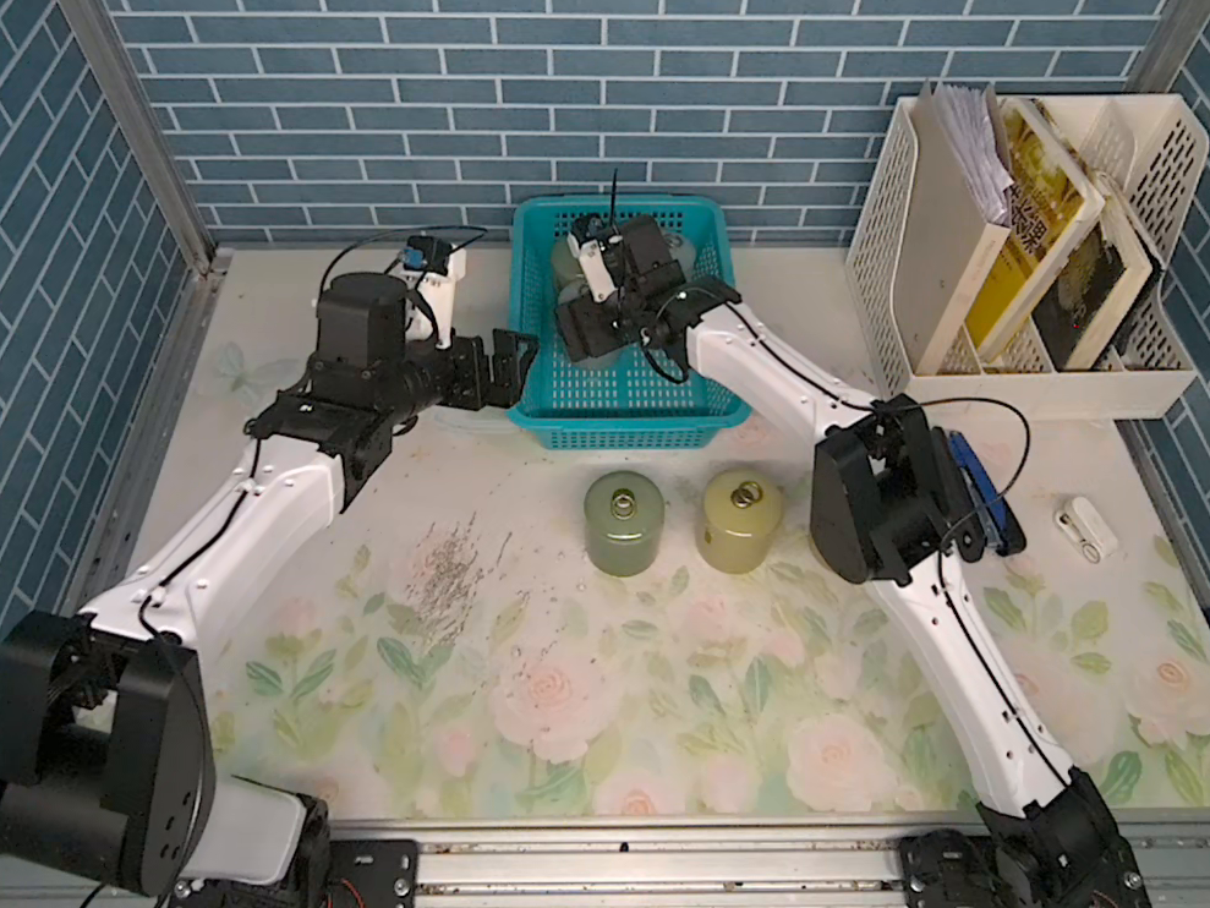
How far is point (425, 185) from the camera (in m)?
1.199
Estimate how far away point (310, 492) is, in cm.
57.1
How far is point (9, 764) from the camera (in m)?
0.431
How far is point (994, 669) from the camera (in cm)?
67.7
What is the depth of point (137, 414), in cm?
112.1
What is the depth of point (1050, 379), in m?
1.012
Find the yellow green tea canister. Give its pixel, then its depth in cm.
(623, 507), 88.4 cm
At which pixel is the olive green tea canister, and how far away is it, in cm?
(737, 531), 88.7 cm
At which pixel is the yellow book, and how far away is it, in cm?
(1054, 198), 94.5 cm
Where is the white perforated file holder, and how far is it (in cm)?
(1008, 253), 101.6 cm
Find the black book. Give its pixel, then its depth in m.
(1087, 301), 1.003 m
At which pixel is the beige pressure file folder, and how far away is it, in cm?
(947, 235), 83.4 cm
